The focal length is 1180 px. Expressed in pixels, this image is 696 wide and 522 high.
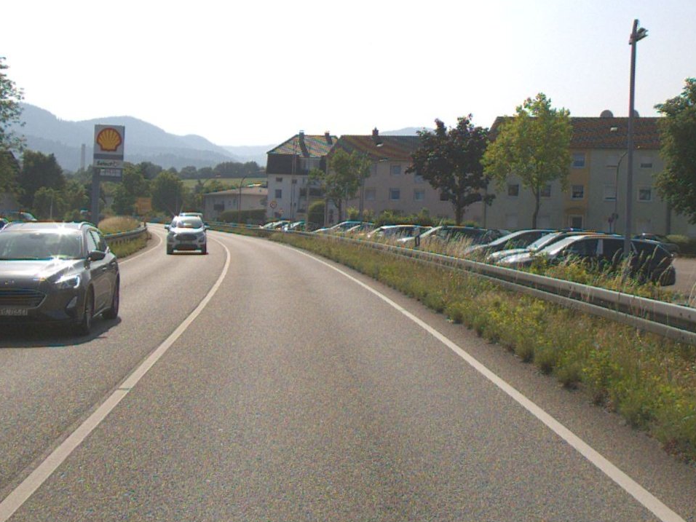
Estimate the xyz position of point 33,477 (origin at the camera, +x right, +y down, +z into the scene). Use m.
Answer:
(-1.93, 1.27, 7.26)

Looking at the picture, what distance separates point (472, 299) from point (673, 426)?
1079 cm

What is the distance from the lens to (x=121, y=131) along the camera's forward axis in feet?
245

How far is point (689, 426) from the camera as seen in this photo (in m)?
7.99

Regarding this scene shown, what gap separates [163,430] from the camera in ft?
28.7

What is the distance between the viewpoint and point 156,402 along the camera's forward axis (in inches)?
404

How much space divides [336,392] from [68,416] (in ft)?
8.50

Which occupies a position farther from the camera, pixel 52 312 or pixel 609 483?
pixel 52 312

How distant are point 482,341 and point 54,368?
573cm

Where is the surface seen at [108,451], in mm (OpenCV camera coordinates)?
(-1642, 1239, 8100)

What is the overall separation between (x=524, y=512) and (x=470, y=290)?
12787 mm

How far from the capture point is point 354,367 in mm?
12792

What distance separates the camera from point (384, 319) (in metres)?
18.9

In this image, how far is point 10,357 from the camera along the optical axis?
1379 cm

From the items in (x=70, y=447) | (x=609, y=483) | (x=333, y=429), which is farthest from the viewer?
(x=333, y=429)

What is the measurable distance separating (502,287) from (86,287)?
268 inches

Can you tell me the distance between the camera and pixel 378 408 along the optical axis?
996 cm

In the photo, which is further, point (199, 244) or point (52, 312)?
point (199, 244)

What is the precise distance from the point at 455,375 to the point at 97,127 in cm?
6534

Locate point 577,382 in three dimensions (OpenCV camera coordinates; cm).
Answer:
(216, 109, 1115)

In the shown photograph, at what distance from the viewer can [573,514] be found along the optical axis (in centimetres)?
639

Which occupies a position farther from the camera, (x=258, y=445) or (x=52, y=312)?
(x=52, y=312)

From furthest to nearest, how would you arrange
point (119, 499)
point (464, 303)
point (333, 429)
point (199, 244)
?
point (199, 244) > point (464, 303) > point (333, 429) > point (119, 499)
